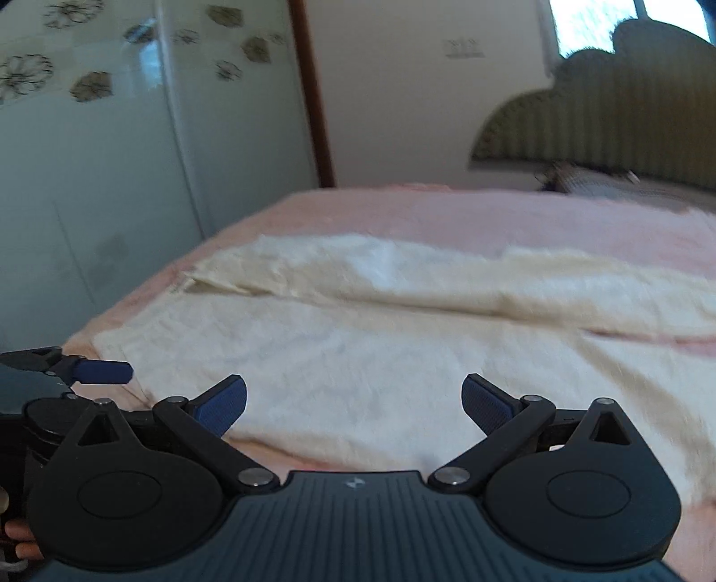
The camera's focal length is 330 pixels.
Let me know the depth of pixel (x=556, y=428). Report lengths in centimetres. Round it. Around 8 centimetres.
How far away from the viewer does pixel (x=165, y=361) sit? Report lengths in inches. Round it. Around 13 inches.
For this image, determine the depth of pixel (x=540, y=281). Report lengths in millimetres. Around 351 millimetres.
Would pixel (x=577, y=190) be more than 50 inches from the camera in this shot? No.
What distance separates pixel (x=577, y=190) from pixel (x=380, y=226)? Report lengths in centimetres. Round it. Around 76 centimetres.
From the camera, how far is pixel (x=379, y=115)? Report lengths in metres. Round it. Around 1.44 metres.
